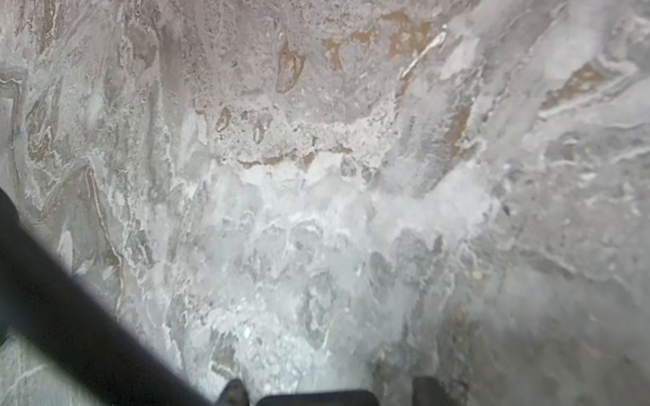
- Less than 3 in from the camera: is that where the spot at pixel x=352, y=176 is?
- No
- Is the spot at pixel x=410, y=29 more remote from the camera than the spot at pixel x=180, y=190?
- No
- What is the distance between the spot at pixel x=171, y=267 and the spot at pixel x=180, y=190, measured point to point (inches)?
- 1.0 in
